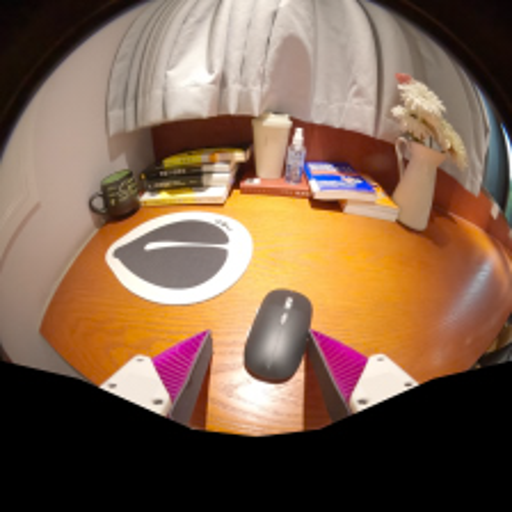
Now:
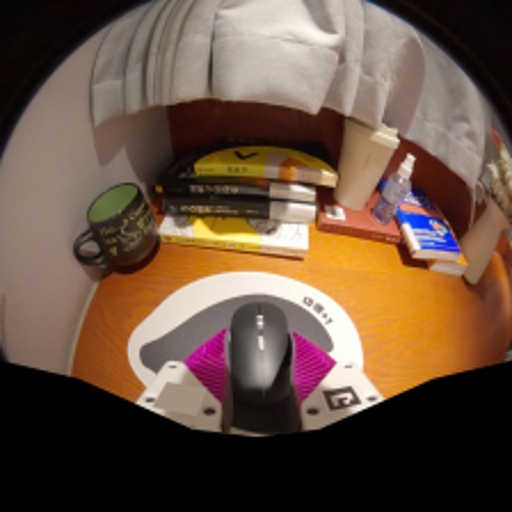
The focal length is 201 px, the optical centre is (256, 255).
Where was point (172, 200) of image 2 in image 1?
[149, 181]
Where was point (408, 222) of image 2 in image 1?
[314, 179]
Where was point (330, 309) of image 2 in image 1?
[232, 225]
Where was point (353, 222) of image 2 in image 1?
[265, 184]
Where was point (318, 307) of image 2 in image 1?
[224, 223]
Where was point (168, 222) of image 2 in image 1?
[146, 195]
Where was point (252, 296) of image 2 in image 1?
[184, 220]
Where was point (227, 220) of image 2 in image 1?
[180, 189]
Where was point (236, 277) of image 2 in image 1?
[178, 214]
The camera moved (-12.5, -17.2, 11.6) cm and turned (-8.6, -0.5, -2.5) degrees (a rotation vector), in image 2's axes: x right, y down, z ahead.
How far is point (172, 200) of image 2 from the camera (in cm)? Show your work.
Match in image 1: (149, 181)
Lens distortion: too large to triangulate
Depth by eye: about 26.7 cm
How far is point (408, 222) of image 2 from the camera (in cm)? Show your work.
Match in image 1: (314, 179)
Lens distortion: too large to triangulate
Depth by eye: about 27.6 cm
